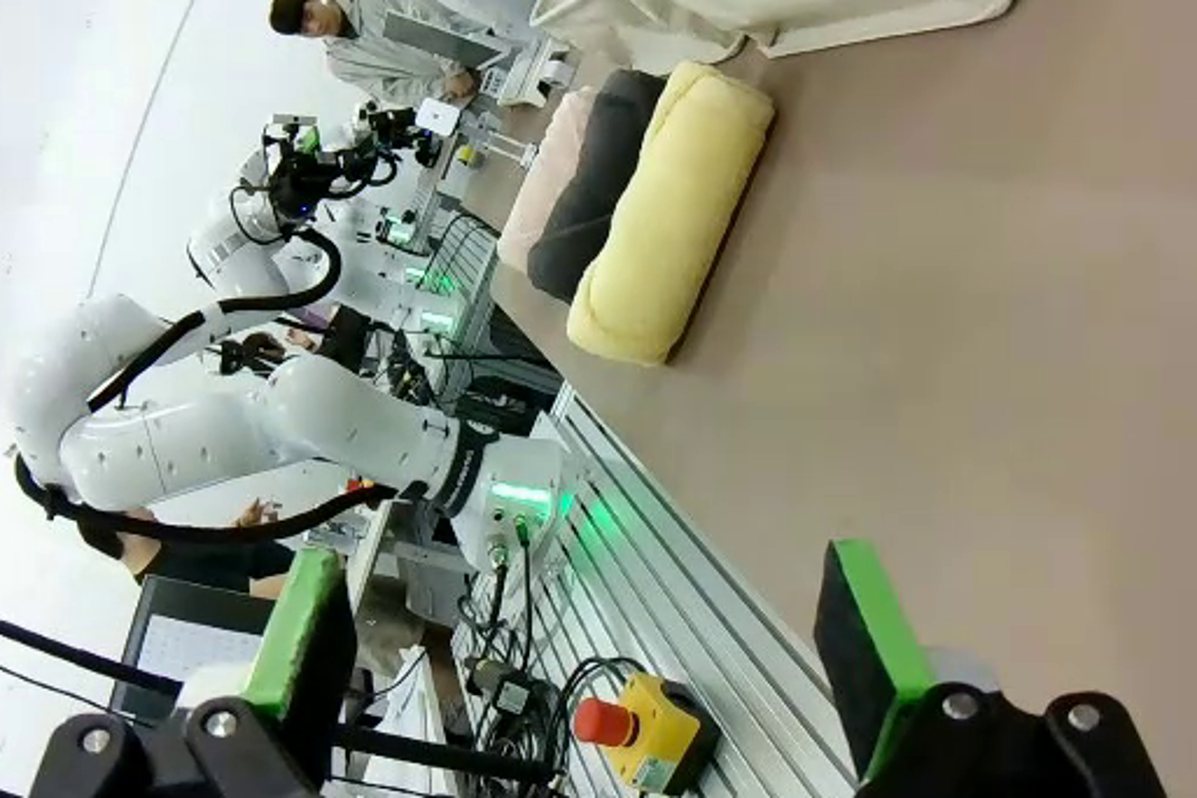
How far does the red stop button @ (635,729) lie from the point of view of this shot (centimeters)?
Close to 62.1 centimeters.
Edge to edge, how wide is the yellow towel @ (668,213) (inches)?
About 3.1 inches across.
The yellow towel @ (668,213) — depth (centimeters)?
Around 55.9 centimeters.
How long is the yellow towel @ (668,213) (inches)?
Roughly 8.2 inches at its longest.
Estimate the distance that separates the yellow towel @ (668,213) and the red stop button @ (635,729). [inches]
approx 15.6 inches
